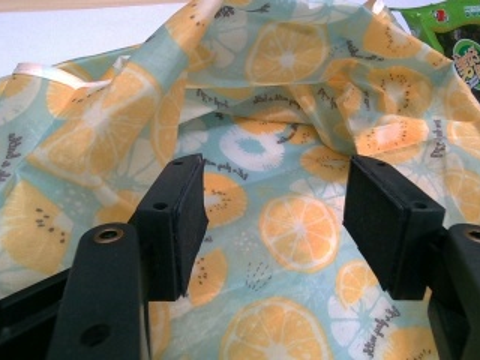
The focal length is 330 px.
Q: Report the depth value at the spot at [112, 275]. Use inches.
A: 2.5 in
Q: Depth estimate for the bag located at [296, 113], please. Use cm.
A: 25.2 cm
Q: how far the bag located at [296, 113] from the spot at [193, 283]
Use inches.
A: 5.9 in
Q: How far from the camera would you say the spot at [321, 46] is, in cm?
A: 18.8 cm
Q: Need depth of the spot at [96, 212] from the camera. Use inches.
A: 4.7 in
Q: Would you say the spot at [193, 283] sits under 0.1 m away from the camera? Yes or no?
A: No
